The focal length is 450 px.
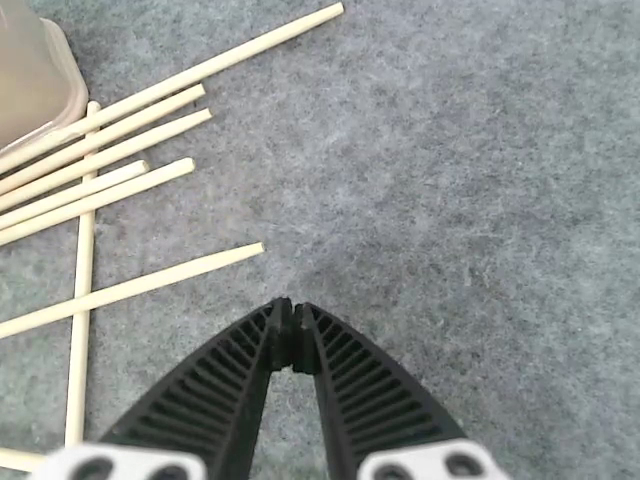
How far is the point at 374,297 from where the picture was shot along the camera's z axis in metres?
0.158

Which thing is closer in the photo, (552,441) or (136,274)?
(552,441)

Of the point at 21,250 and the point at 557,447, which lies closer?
the point at 557,447

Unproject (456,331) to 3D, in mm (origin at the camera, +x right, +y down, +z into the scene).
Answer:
(42, 30, 150)

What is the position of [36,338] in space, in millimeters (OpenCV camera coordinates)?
(-114, 38, 175)

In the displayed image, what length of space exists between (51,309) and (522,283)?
0.563ft

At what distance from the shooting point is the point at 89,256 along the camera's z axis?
18.0 cm

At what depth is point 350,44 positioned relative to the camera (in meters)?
0.190

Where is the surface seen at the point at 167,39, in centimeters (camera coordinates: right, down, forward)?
(-7.5, -9.3, 21.0)

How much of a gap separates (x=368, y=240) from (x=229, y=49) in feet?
0.361

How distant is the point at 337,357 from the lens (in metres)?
0.106

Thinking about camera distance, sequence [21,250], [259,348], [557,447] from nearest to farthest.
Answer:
[259,348] < [557,447] < [21,250]

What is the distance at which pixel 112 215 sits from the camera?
0.186 meters

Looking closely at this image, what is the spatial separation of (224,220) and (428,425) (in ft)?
0.387

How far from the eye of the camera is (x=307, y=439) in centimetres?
14.8

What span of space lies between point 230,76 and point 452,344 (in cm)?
14.3

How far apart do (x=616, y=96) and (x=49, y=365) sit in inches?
9.18

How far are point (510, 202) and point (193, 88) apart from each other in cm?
13.6

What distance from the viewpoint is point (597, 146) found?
0.161 metres

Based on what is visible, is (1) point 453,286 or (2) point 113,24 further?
(2) point 113,24

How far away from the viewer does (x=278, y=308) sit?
0.408ft

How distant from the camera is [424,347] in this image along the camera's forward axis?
0.150 metres

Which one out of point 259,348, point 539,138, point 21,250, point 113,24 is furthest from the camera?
point 113,24
